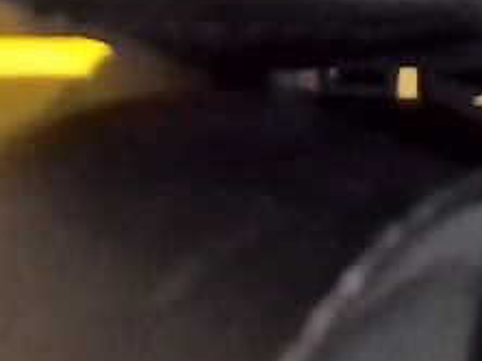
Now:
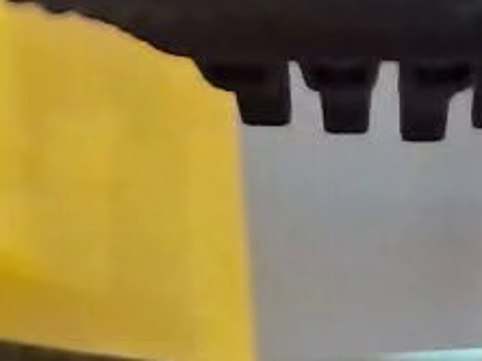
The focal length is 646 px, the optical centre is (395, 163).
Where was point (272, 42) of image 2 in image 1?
on the gripper
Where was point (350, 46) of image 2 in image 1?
on the gripper
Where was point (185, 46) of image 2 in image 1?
on the gripper
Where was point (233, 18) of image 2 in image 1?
on the gripper
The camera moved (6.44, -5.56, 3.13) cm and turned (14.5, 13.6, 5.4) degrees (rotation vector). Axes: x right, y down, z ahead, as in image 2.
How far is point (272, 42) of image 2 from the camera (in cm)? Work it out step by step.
In image 1: it moves with the camera, so can't triangulate
Estimated depth ≈ 7.6 cm
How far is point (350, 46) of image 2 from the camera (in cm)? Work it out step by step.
In image 1: it moves with the camera, so can't triangulate
Estimated depth ≈ 7.7 cm
